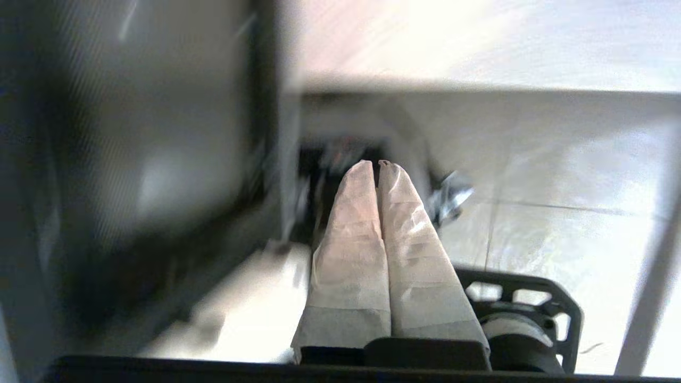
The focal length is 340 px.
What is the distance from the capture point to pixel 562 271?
1023 millimetres

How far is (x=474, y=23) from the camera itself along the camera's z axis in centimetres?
31.6

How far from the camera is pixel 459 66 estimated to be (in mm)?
331

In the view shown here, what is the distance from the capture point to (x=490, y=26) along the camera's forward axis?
1.031 ft

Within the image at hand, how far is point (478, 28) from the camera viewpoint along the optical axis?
1.040 ft
